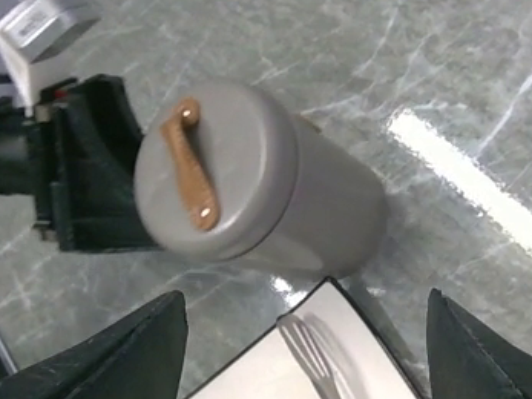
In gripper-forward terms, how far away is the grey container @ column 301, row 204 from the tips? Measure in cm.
15 cm.
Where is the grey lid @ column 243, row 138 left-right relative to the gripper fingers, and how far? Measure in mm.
Left 39 mm.
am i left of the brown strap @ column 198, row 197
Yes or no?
No.
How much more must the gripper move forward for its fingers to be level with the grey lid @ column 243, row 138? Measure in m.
0.16 m.
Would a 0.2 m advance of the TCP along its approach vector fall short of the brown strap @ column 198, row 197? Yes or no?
No.
